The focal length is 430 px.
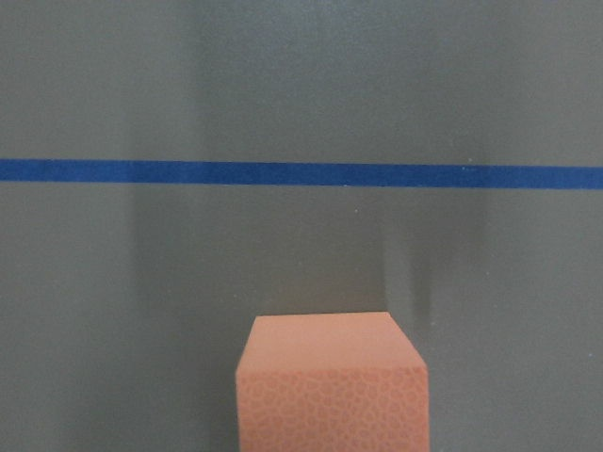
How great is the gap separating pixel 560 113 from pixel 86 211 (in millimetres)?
216

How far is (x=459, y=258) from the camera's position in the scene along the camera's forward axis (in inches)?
7.79

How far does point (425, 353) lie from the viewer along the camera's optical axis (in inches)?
7.94

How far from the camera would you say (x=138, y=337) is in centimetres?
20.1

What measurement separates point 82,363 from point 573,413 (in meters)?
0.232

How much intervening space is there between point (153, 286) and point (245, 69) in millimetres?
106

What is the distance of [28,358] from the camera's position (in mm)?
202

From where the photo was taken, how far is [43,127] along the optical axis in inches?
7.56

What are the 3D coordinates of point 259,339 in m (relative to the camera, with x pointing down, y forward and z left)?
(0.044, 0.168, 0.016)

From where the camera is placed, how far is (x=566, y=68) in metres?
0.190

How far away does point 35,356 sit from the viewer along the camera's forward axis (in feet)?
0.661

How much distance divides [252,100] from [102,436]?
0.565 feet

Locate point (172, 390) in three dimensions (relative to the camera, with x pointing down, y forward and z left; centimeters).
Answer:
(7.8, 20.3, 6.0)

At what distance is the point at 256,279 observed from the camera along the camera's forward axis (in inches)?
7.81

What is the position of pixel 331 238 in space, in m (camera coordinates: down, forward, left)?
(0.007, 0.197, -0.013)

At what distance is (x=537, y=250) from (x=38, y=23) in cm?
24.4

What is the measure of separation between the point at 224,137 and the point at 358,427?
5.04 inches

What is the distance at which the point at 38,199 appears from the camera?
195 millimetres
